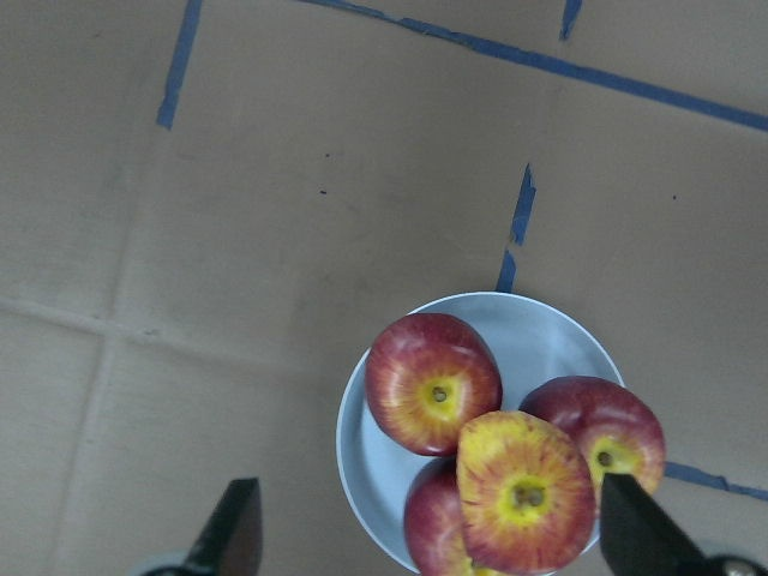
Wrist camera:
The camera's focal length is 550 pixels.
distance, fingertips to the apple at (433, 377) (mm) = 127
